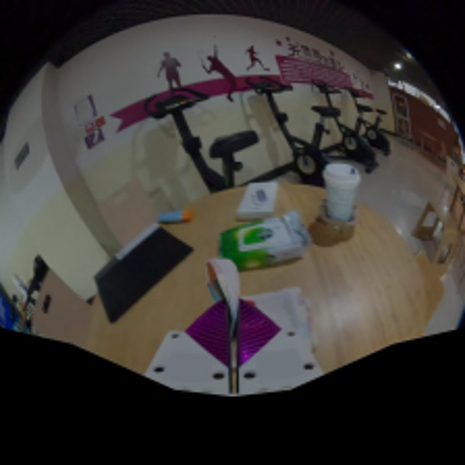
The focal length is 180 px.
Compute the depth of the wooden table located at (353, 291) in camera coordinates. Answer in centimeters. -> Depth: 29 cm.
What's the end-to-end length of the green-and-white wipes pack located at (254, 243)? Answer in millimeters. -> I make the green-and-white wipes pack located at (254, 243) about 204 mm.
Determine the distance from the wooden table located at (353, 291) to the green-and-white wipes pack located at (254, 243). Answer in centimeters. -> Looks like 25 cm.
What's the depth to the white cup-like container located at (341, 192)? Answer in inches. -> Depth: 14 in.
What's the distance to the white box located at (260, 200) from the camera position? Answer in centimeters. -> The camera is 57 cm from the white box located at (260, 200).
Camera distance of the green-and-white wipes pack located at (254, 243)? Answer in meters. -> Approximately 0.41 m.
